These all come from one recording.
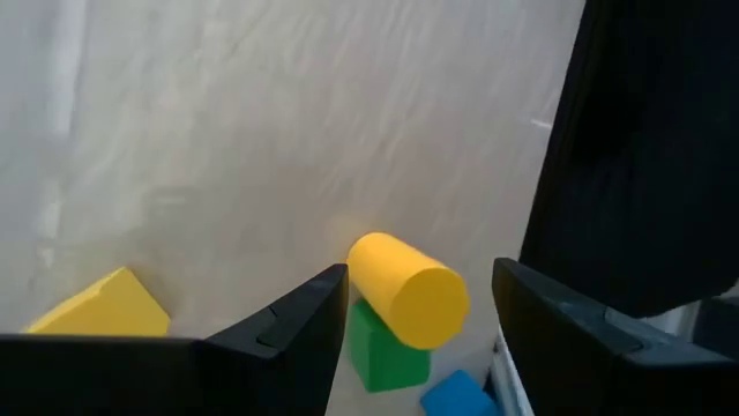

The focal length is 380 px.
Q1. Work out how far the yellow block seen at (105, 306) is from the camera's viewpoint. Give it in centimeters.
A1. ~13 centimeters

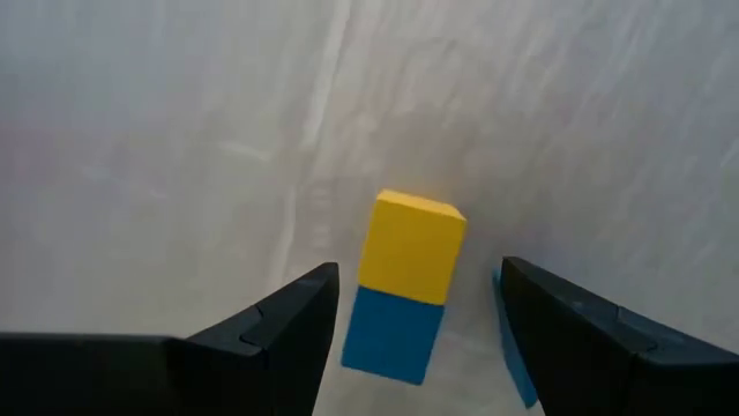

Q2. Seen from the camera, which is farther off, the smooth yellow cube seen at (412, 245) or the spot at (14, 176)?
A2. the spot at (14, 176)

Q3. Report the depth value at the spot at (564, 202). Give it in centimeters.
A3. ~14 centimeters

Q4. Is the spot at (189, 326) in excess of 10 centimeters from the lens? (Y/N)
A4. Y

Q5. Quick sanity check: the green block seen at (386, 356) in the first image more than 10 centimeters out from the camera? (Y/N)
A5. Y

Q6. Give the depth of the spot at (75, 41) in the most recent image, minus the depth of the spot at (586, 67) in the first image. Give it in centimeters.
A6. -6 centimeters

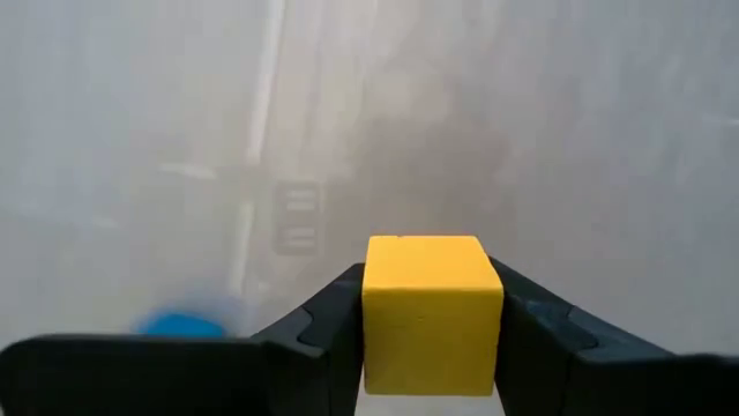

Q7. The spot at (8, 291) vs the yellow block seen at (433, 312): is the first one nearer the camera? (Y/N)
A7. N

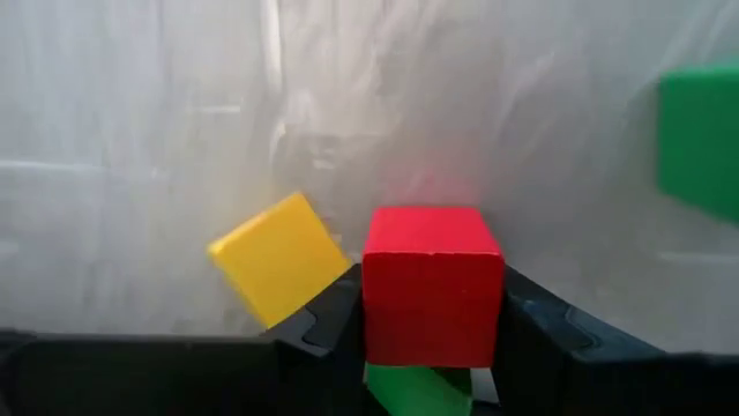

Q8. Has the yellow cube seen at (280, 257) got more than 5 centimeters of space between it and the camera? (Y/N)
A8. Y

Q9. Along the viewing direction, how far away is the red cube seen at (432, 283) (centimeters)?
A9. ~8 centimeters

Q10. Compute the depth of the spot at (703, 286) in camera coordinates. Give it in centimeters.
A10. ~10 centimeters

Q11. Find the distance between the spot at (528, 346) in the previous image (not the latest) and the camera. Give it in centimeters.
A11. ~7 centimeters

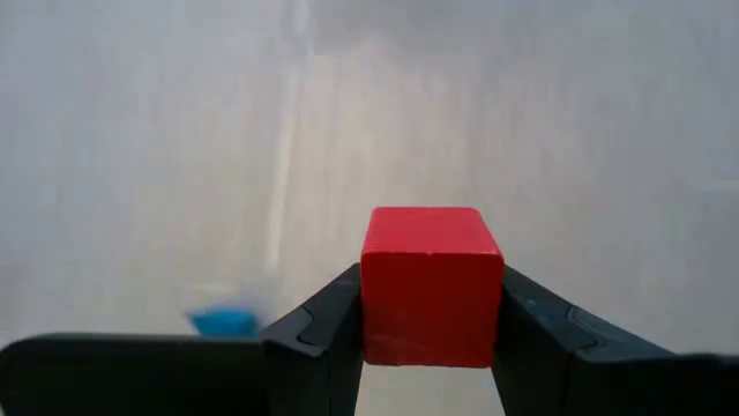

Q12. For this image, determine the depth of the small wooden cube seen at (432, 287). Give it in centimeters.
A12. ~8 centimeters

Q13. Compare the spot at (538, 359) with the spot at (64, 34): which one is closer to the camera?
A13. the spot at (538, 359)

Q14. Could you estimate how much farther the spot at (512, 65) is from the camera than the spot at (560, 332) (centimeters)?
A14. ~17 centimeters

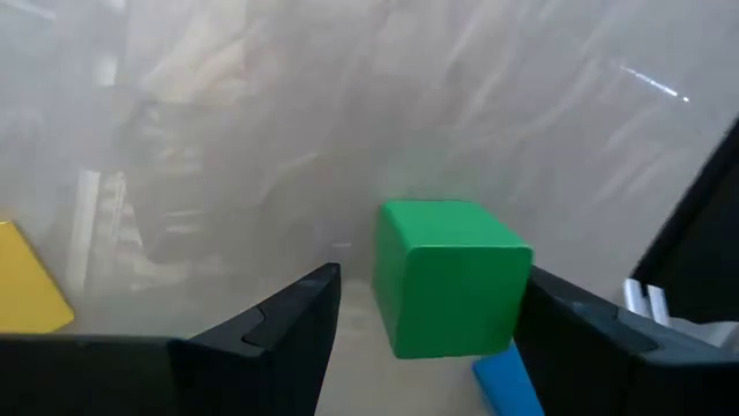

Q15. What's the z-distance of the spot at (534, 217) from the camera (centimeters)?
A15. ~11 centimeters

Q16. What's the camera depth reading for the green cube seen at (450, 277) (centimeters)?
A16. ~8 centimeters

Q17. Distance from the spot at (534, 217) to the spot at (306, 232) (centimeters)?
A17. ~7 centimeters

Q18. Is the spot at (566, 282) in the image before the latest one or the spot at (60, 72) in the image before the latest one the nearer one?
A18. the spot at (566, 282) in the image before the latest one

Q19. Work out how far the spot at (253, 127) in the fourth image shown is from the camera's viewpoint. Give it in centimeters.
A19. ~11 centimeters

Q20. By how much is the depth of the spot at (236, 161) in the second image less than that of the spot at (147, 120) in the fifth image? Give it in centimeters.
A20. 9 centimeters

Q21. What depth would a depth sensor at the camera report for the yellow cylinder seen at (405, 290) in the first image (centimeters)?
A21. ~13 centimeters

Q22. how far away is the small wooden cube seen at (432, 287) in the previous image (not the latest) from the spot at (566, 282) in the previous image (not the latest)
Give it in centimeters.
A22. ~17 centimeters

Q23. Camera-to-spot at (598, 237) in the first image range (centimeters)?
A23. ~22 centimeters

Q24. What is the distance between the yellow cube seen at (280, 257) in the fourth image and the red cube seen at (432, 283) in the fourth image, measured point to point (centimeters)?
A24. ~4 centimeters

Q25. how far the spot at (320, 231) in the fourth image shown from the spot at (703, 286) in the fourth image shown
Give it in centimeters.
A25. ~11 centimeters

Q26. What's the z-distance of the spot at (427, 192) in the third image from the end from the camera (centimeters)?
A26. ~10 centimeters

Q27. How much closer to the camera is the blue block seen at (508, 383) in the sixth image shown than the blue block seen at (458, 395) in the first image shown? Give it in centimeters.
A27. 8 centimeters

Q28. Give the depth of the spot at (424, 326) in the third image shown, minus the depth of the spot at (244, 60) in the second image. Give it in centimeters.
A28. -6 centimeters

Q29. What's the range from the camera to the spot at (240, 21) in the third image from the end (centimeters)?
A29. ~10 centimeters

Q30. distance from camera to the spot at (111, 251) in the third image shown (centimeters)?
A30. ~15 centimeters

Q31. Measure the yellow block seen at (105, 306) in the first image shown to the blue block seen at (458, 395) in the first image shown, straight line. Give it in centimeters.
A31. ~17 centimeters

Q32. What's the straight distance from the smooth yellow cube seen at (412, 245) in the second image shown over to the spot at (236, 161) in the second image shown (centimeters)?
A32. ~8 centimeters

